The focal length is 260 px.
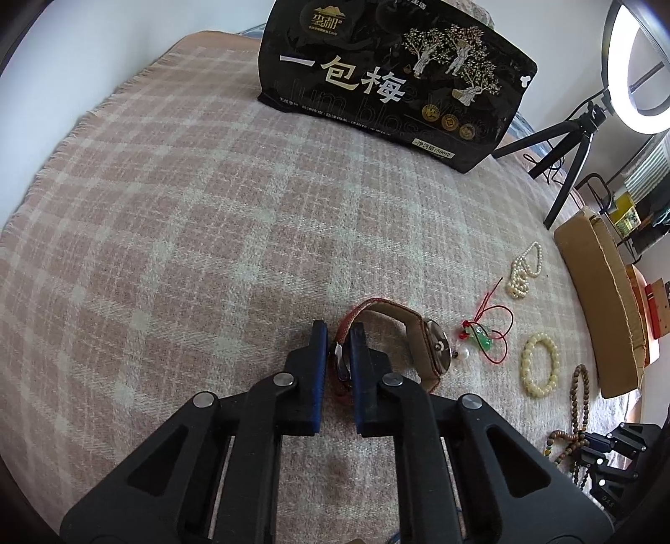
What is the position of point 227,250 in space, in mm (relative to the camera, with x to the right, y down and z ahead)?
(-58, -7, 130)

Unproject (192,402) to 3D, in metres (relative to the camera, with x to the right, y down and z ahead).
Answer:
(-0.046, 0.044, 0.064)

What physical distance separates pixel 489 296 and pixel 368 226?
109mm

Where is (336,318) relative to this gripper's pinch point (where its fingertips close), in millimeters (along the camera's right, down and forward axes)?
(1, -7, 1)

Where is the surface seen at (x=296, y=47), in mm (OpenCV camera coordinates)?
(-32, -179, 156)

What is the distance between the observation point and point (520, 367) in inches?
5.92

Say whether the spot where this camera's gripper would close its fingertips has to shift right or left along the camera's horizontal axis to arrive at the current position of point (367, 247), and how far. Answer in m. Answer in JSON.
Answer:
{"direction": "right", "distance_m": 0.020}

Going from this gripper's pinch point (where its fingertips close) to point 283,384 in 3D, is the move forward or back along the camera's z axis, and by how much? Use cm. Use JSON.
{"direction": "back", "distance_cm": 5.4}

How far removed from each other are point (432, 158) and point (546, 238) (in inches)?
7.46

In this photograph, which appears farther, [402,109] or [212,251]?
[402,109]

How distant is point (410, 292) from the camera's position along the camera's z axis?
152 millimetres

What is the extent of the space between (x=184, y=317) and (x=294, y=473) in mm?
92

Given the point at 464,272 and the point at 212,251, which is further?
the point at 464,272

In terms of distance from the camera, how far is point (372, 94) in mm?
191

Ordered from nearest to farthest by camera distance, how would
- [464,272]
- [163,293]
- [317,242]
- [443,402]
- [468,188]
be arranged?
[443,402]
[163,293]
[317,242]
[464,272]
[468,188]

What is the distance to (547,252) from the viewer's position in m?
0.235

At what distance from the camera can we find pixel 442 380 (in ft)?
0.430

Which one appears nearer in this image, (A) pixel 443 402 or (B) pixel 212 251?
(A) pixel 443 402

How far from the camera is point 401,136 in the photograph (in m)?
0.217

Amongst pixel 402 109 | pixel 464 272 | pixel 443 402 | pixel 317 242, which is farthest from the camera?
pixel 402 109

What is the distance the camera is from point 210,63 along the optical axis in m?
0.225

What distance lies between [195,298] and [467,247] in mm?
192

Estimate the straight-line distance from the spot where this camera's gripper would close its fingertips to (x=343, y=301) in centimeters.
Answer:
1.6

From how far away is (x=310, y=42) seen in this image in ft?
0.502

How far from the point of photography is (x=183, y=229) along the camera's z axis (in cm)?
12.7

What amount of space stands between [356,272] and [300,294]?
0.116ft

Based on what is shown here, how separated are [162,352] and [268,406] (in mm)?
70
